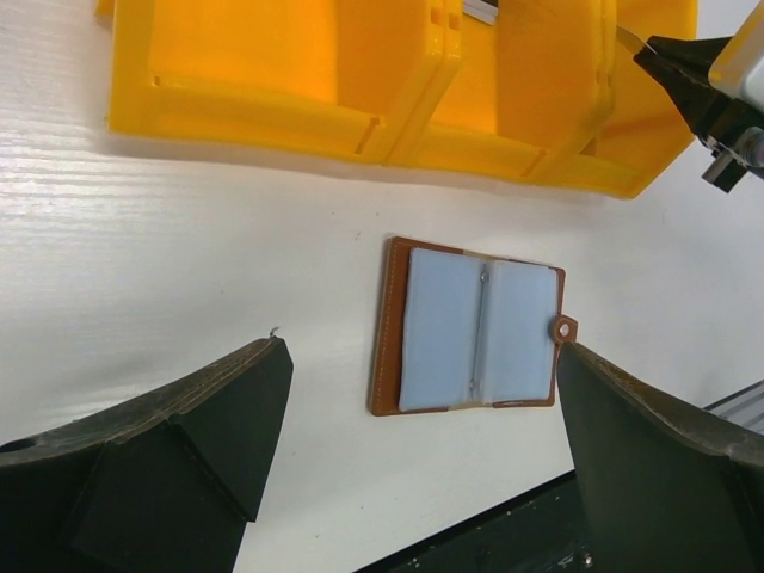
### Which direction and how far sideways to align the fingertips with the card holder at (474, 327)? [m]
0.027 m right, approximately.

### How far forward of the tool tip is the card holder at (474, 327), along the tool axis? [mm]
Estimated 115 mm.

